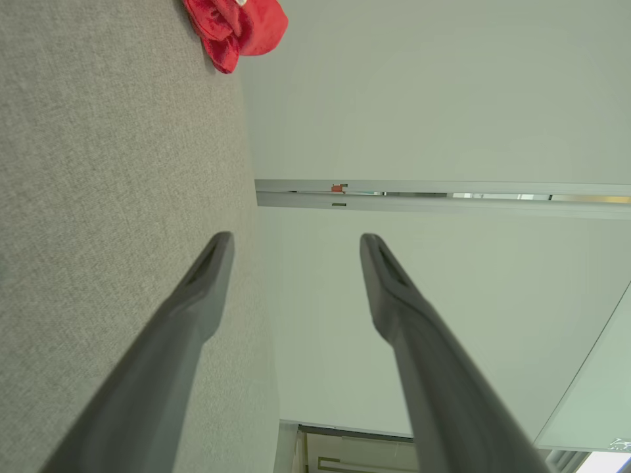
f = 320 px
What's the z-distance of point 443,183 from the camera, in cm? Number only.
76.0
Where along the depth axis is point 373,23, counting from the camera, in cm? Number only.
59.8
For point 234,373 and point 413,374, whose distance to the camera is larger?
point 234,373
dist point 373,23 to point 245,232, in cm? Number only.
49.0
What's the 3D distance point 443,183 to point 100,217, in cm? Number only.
73.5
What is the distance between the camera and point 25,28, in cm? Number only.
10.9
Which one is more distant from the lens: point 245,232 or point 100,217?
point 245,232
